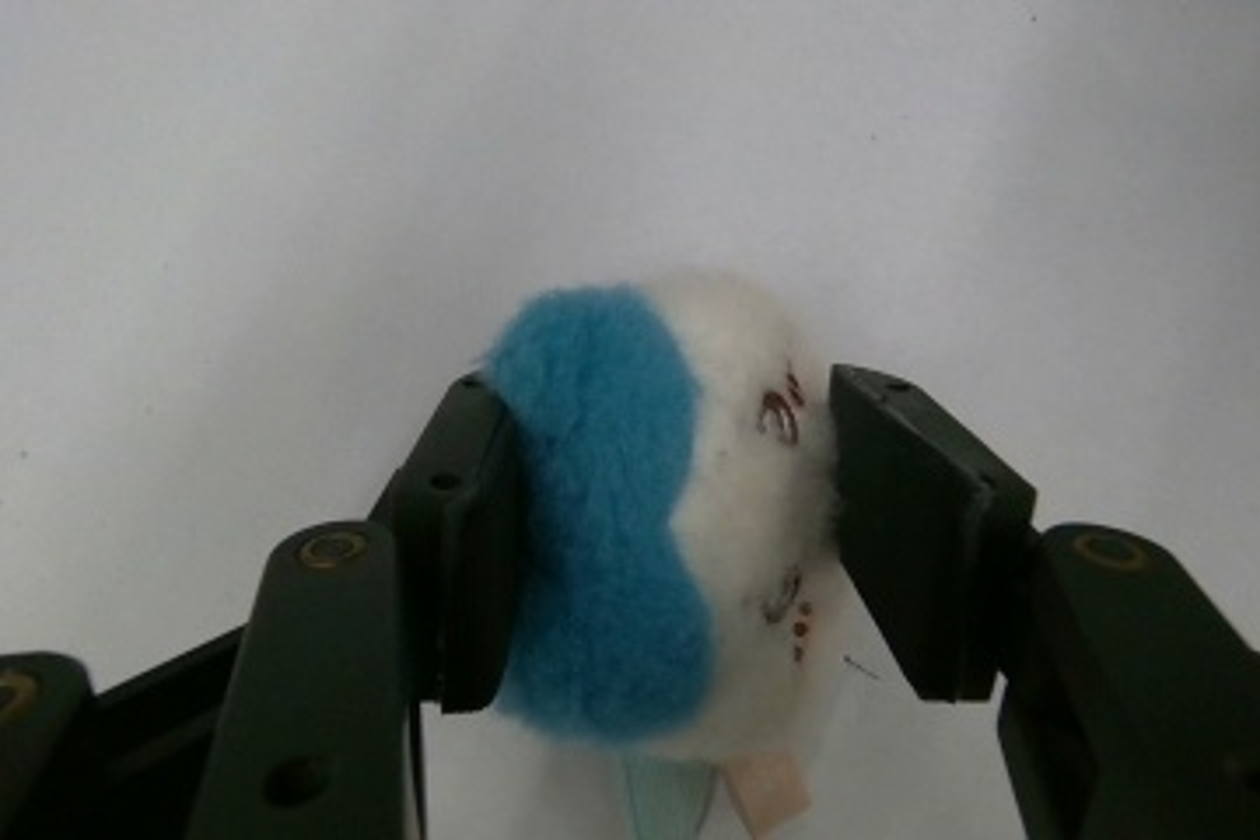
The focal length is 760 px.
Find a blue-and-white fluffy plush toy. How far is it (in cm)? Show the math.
Pixel: (659, 376)
Edge pixels: (662, 282), (677, 758)
Apparent size = √((677 - 662)² + (758 - 282)²) = 476 px
Actual size ≈ 4.9 cm
Depth = focal length × actual size / apparent size = 760 × 4.9 / 476 = 7.8 cm
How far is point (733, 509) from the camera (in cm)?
7.2
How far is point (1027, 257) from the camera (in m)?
0.129
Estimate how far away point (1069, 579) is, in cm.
6.3
